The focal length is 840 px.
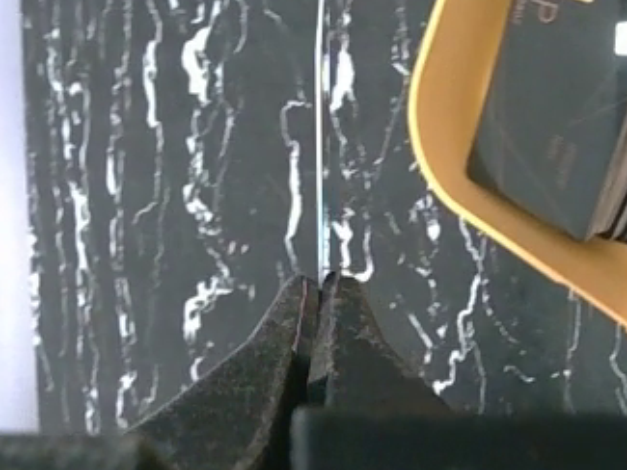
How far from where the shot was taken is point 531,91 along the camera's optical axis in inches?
10.40

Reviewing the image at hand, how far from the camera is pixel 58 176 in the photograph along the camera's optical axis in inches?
25.04

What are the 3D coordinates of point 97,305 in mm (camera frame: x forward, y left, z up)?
(607, 152, -49)

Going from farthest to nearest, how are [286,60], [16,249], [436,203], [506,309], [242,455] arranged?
1. [16,249]
2. [286,60]
3. [436,203]
4. [506,309]
5. [242,455]

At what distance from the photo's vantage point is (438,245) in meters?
0.345

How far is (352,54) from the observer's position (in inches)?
14.71

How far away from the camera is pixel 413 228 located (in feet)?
1.166

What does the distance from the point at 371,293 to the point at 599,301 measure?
6.01 inches

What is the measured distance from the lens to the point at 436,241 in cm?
34.6

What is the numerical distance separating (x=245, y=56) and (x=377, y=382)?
36.2 centimetres

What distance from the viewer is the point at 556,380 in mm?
306

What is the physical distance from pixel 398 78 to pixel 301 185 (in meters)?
0.083

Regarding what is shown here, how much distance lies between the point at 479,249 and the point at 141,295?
287 millimetres

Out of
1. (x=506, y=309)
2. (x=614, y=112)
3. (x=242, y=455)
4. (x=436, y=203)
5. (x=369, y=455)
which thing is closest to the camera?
(x=369, y=455)

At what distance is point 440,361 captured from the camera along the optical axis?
0.352 meters

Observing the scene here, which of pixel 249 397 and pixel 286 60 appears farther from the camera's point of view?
pixel 286 60

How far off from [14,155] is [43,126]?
6.4 centimetres

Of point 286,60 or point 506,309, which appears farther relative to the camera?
point 286,60

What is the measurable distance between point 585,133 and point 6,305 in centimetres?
59.0

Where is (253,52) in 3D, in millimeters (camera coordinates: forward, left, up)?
(430, 30, 94)

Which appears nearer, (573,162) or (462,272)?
(573,162)

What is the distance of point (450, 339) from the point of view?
0.345 meters

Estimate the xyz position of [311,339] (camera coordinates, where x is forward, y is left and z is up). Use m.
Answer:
(0.109, 0.000, -0.013)
